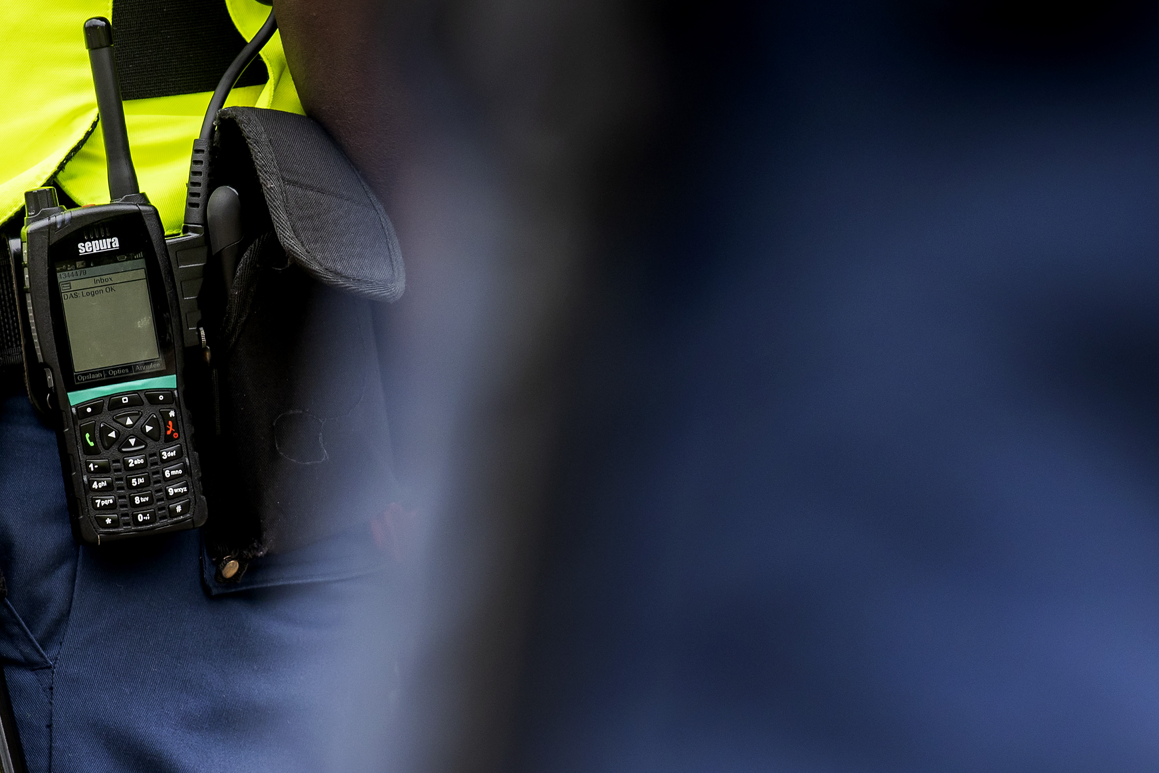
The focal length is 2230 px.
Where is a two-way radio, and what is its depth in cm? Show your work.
Pixel: (111, 341)
Opposite edges: (88, 22), (130, 539)
Span in pixels = sqrt((130 - 88)^2 + (539 - 22)^2) = 519 px
True span ≈ 19.4 cm
Depth = focal length * true span / span in pixels = 2230 * 19.4 / 519 = 83.4 cm
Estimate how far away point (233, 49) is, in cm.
89.7
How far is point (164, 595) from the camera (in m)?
0.858
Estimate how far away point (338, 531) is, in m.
0.881
